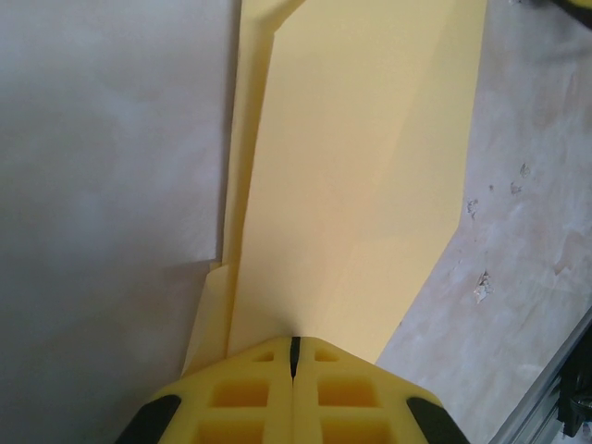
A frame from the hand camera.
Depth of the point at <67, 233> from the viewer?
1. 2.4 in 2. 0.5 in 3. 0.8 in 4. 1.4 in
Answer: 1
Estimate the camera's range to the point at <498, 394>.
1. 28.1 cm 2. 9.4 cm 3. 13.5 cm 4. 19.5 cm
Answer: 4
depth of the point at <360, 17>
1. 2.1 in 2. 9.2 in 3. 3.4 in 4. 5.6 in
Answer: 3
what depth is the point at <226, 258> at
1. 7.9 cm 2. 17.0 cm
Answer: 1
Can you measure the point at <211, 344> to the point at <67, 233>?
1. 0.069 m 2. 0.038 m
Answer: 2
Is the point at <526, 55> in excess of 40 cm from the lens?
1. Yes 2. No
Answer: 2
